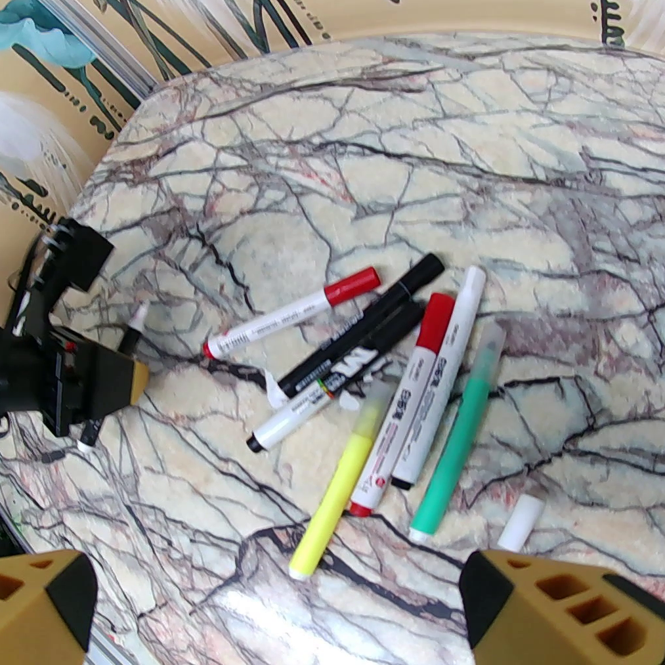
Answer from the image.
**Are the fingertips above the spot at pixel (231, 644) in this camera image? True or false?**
true

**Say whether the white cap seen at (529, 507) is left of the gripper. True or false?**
false

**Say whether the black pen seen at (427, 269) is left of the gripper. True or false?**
false

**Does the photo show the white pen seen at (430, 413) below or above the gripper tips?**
above

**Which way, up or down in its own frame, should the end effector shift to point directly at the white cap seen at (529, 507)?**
down

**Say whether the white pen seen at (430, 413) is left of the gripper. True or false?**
false

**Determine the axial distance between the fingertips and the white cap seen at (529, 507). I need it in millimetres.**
70 mm

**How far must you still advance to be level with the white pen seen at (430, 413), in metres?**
0.134 m

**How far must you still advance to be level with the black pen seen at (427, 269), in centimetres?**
20.9 cm

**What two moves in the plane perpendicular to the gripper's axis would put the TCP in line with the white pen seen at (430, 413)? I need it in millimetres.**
right: 82 mm, down: 66 mm

